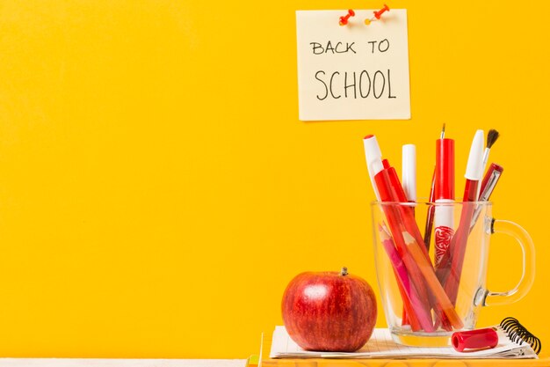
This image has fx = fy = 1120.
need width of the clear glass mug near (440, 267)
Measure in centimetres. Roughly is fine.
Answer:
The clear glass mug near (440, 267) has a width of 10cm.
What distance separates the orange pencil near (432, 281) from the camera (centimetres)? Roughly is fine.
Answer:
From where the picture was taken, the orange pencil near (432, 281) is about 71cm away.
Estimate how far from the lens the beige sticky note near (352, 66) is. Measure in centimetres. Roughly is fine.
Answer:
The beige sticky note near (352, 66) lies at roughly 85cm from the camera.
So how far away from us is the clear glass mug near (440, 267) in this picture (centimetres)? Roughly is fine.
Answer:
The camera is separated from the clear glass mug near (440, 267) by 72cm.
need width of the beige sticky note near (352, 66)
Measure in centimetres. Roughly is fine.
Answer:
The beige sticky note near (352, 66) has a width of 9cm.
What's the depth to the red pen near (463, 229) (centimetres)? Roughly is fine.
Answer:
The distance from the camera to the red pen near (463, 229) is 71cm.
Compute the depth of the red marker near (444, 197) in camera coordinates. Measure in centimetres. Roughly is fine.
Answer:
Looking through the camera, the red marker near (444, 197) is about 73cm away.
